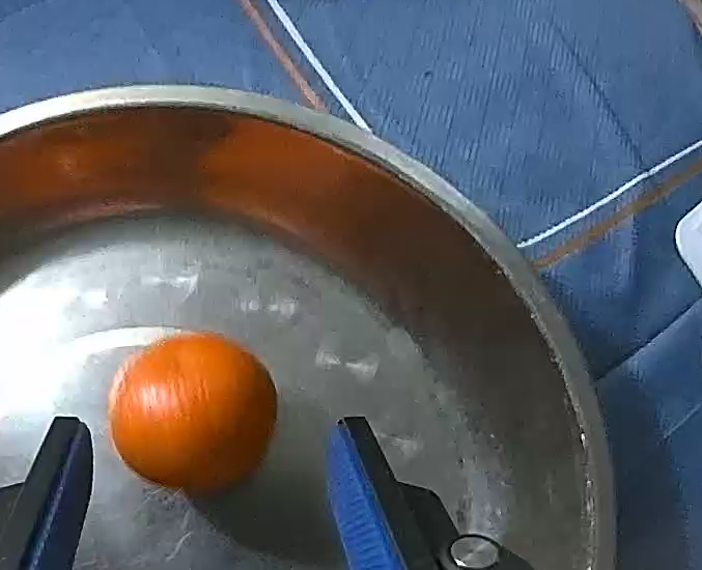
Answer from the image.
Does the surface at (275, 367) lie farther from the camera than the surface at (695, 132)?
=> no
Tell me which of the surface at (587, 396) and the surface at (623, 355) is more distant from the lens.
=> the surface at (623, 355)
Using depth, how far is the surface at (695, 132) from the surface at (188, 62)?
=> 204 millimeters
